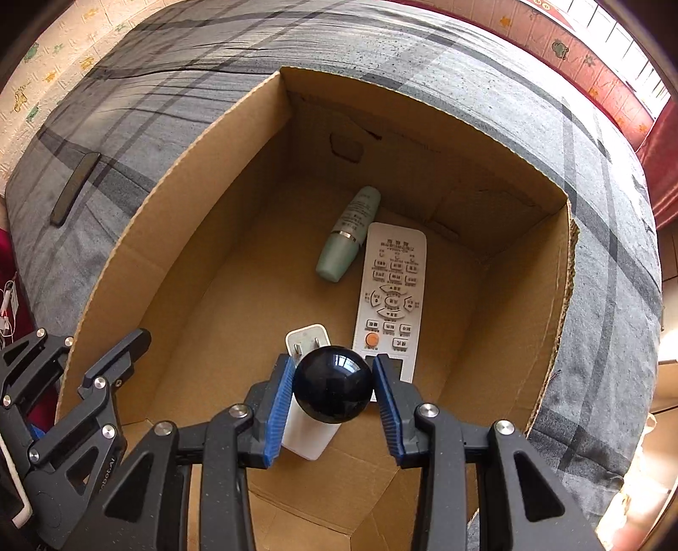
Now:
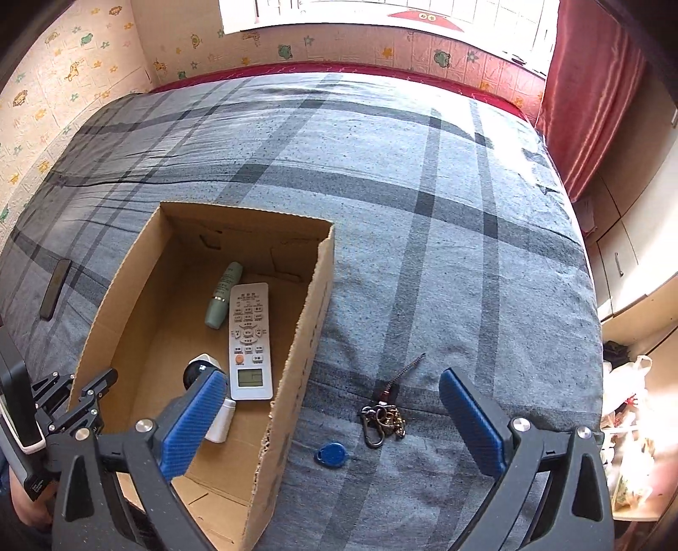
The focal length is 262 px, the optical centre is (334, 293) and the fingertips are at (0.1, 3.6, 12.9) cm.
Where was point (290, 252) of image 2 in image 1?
[474, 202]
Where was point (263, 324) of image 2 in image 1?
[416, 293]
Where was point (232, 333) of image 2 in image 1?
[367, 296]
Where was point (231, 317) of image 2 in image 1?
[368, 270]
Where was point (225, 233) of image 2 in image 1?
[386, 141]
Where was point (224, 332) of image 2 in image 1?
[346, 290]
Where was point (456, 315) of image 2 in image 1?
[586, 333]
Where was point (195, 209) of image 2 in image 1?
[356, 88]
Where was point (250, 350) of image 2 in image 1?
[392, 329]
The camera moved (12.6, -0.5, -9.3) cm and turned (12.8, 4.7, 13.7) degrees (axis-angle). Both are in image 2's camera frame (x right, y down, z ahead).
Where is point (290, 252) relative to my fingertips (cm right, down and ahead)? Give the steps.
Match in image 1: (474, 202)
Lens distortion: too large to triangulate
Depth ≈ 27.8 cm
Right of the camera ≈ -4.8 cm
Down from the camera ≈ -4.5 cm
Offset = (right, down, depth) - fingertips = (-4.8, -4.5, 27.8) - (0.1, 3.6, 12.9) = (-4.9, -8.1, 14.9) cm
Between the fingers? no
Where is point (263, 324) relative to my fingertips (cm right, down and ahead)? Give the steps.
Match in image 1: (416, 293)
Lens distortion: small
Without the rotation = (416, 293) rotated by (-12.8, -4.7, -13.7) degrees = (399, 334)
Disparity in x = 399 - 263 = 136 px
Pixels from centre = 399 - 334 = 65 px
Depth = (focal length × move right - pixels from centre × move ahead) / disparity = (262 × 12.6 - 65 × (-9.3)) / 136 = (3301.2 - (-604.5)) / 136 = 3905.7 / 136 = 28.7 cm
Right of the camera ≈ -8.1 cm
Down from the camera ≈ 3.5 cm
Offset = (right, down, depth) - fingertips = (-8.1, 3.5, 28.7) - (0.1, 3.6, 12.9) = (-8.2, -0.1, 15.8) cm
Between the fingers? no
